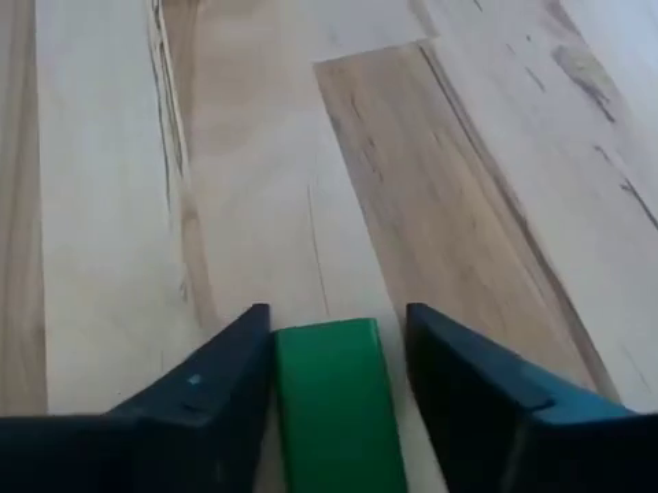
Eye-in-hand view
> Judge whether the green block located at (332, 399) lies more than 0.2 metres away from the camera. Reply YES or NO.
NO
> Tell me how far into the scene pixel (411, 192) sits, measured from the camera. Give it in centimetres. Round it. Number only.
11
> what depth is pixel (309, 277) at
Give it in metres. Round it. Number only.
0.10
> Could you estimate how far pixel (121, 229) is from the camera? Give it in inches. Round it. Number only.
4
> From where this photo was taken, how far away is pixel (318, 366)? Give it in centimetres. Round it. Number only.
9
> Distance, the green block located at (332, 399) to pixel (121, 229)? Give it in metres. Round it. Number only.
0.06
